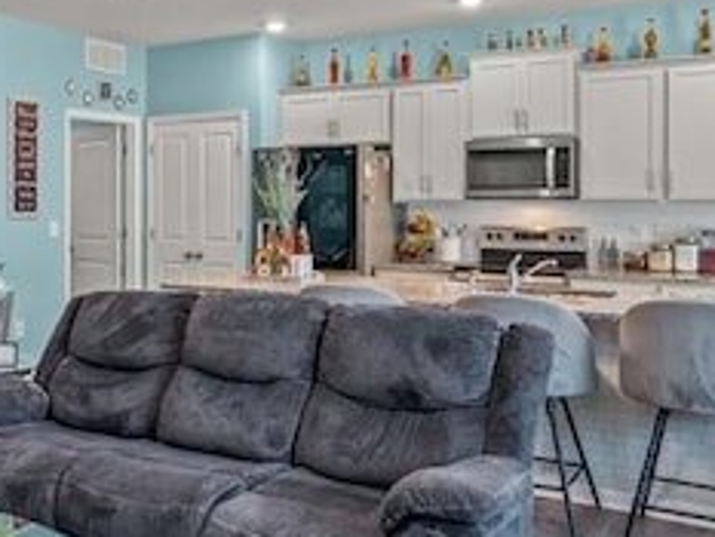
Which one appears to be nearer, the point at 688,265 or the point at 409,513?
the point at 409,513

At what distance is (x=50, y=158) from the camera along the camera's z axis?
6.90 m

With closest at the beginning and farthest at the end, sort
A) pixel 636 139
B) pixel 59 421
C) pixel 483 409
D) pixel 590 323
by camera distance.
1. pixel 483 409
2. pixel 59 421
3. pixel 590 323
4. pixel 636 139

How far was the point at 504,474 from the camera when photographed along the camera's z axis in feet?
9.22

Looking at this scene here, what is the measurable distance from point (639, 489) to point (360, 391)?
4.56 feet

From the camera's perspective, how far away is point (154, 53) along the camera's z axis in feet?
25.8

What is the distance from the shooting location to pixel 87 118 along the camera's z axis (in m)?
7.27

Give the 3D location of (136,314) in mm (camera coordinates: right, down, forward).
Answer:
(-873, 180, 3808)

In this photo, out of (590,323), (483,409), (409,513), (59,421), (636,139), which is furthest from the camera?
(636,139)

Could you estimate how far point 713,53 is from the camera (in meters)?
6.36

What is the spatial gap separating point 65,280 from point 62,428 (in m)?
3.63

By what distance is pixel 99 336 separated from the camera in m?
3.81

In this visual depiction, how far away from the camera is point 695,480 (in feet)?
14.7

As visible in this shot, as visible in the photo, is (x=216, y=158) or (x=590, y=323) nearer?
(x=590, y=323)

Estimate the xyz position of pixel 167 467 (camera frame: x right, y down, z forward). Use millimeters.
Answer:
(-604, 617, 3089)

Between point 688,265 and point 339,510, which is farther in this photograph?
point 688,265

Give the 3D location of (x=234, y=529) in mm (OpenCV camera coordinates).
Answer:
(-351, 710, 2775)

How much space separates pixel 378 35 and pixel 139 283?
274cm

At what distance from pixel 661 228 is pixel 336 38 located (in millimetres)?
2687

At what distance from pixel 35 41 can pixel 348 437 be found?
4645 millimetres

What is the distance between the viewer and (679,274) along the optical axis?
648 cm

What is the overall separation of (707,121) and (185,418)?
13.6ft

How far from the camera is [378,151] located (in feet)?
23.7
